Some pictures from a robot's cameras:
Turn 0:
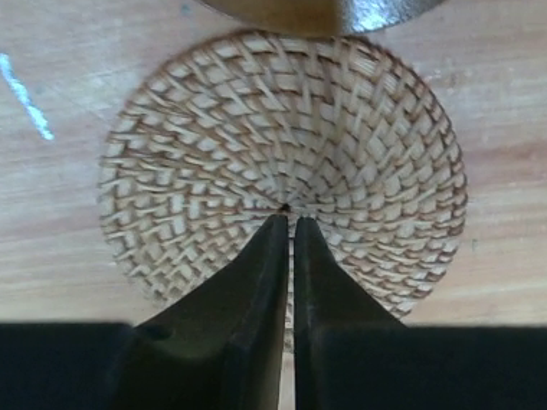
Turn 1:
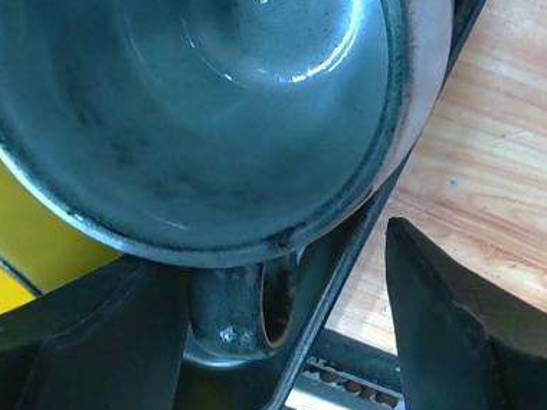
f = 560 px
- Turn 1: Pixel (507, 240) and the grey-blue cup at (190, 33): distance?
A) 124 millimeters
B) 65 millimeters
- A
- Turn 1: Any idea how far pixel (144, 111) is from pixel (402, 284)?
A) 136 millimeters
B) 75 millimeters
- B
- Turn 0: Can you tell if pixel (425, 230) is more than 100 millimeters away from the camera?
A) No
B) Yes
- B
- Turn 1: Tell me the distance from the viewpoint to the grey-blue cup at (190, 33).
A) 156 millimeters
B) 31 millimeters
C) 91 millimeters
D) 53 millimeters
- A
